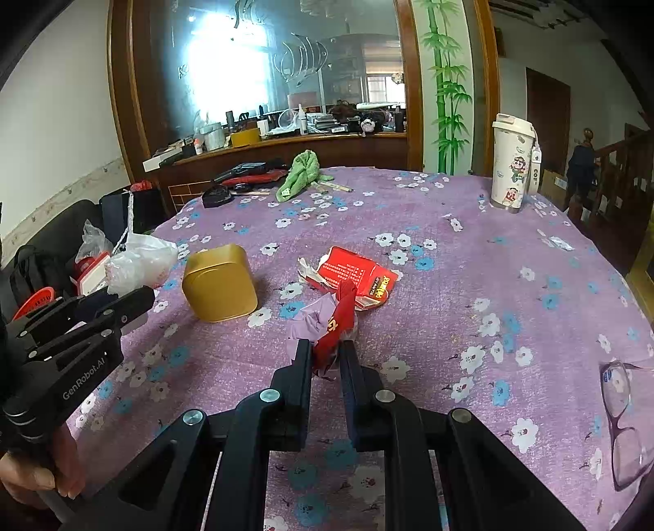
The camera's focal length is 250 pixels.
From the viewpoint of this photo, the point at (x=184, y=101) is 893 mm away.
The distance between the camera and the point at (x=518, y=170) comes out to 320 mm.
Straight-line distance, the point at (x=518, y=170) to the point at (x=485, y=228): 161 mm.
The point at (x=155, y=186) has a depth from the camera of 1041 mm.
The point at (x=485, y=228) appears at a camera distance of 324 mm.
